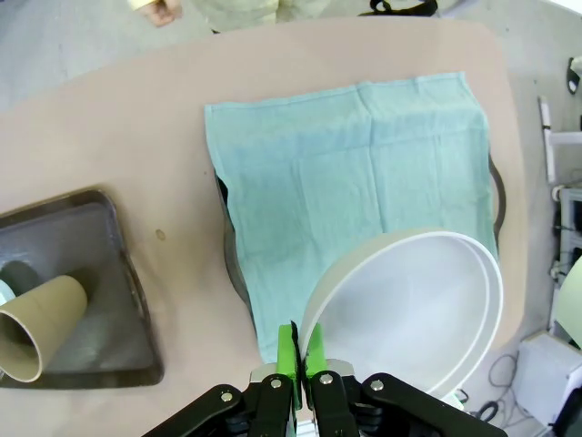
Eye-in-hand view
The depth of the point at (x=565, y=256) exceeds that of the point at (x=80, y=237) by 110.1 cm.
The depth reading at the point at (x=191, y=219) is 40.8 cm.
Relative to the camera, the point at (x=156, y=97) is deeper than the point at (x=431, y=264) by 21.8 cm.
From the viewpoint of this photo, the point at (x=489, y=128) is 45.0 cm away.
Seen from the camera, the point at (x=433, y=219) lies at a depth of 44.4 cm.
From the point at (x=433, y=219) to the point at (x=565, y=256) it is 179.5 cm.
